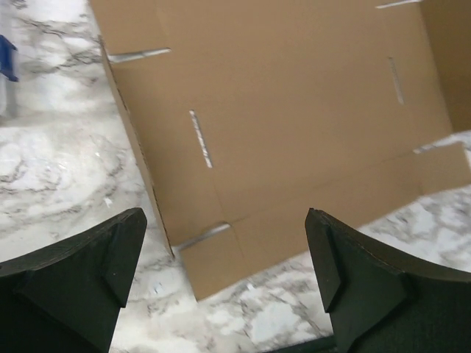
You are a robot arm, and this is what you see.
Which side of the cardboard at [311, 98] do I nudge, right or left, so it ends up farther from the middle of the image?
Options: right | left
left
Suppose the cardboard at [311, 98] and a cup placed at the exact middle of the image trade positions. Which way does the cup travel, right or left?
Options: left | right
right
